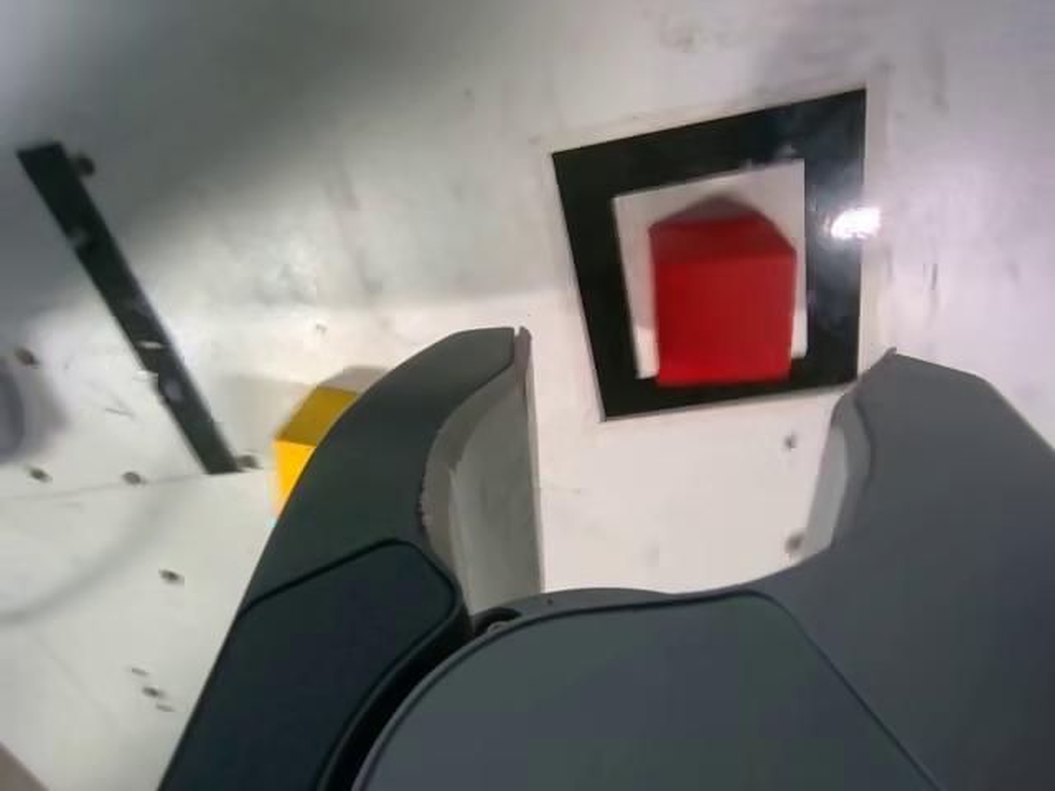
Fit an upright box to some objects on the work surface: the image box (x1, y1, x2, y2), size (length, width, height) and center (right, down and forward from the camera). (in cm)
1. red cube: [649, 214, 796, 386]; [4.0, 3.9, 4.4]; [6.0, -3.3, 20.8] cm

